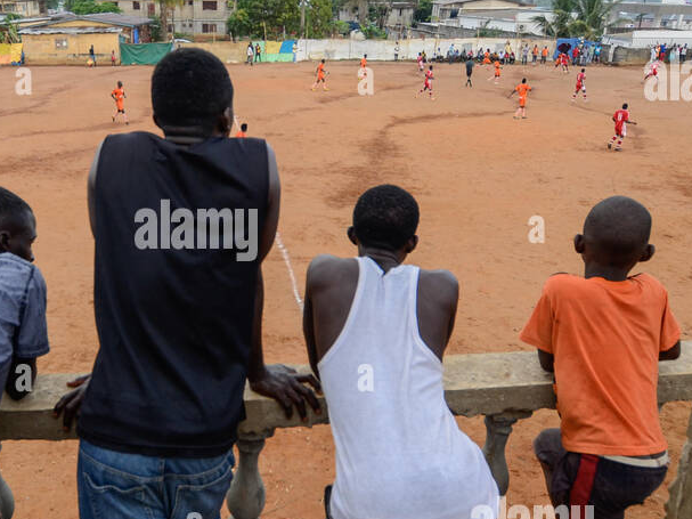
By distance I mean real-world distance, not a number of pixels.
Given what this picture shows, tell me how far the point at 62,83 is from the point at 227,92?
3186 centimetres

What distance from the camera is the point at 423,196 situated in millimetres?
13199

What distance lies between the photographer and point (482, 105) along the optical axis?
86.2ft

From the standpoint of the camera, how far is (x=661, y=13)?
8435 cm

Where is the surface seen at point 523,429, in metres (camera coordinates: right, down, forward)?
(1.49, 1.51, 6.30)

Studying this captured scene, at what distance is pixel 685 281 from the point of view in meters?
10.0

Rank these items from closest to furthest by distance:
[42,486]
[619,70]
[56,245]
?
[42,486]
[56,245]
[619,70]

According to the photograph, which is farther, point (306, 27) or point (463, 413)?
point (306, 27)

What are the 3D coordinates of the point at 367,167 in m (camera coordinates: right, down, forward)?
(0.34, -2.06, 15.36)

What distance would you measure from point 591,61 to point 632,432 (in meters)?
50.0

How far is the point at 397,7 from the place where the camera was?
257ft

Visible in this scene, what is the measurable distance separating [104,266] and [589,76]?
1630 inches

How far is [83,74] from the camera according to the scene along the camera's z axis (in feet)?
112

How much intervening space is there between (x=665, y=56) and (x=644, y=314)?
164 ft

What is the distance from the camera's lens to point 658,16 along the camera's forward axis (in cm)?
8439

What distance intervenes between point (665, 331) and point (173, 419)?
175 cm

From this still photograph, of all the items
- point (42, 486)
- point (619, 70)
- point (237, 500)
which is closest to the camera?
point (237, 500)

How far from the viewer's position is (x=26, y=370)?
77.7 inches

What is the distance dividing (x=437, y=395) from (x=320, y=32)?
58.4m

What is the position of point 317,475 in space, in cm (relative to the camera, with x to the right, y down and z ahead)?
(-25, 170, 524)

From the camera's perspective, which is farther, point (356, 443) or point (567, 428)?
point (567, 428)

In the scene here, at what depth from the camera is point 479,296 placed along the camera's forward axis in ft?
28.7

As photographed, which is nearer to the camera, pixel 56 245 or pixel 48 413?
pixel 48 413
